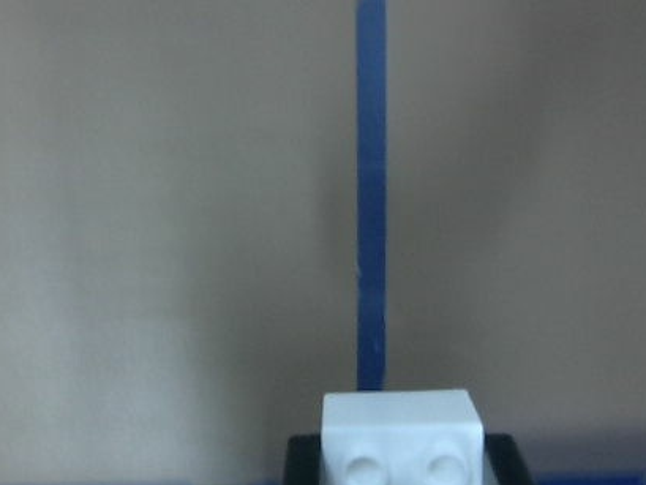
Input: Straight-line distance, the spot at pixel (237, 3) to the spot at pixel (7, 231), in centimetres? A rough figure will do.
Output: 11 centimetres
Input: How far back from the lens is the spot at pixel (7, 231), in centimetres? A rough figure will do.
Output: 25 centimetres
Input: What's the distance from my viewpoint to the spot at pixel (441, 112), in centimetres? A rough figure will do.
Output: 25 centimetres
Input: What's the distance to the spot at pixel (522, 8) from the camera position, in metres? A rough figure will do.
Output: 0.24 metres
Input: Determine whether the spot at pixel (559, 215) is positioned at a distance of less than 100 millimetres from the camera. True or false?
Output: false
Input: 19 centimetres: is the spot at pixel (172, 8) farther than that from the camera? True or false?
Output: true
